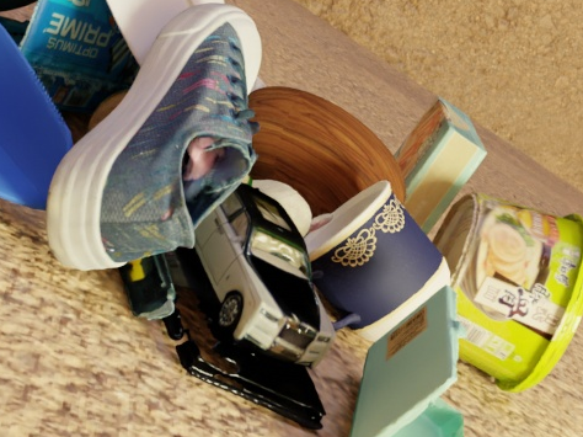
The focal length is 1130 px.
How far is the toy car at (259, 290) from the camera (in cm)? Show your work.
Opposite edges: (238, 186), (320, 429)
Real size across the line of sight ≈ 14.6 cm
Apparent size = √((320 − 238)² + (429 − 186)²) = 256 px
Distance = focal length × real size ÷ apparent size = 1130 × 14.6 ÷ 256 = 64.4 cm
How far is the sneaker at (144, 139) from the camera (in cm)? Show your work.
Opposite edges: (255, 25), (65, 267)
Real size across the line of sight ≈ 17.2 cm
Apparent size = √((255 − 65)² + (267 − 25)²) = 308 px
Distance = focal length × real size ÷ apparent size = 1130 × 17.2 ÷ 308 = 63.1 cm
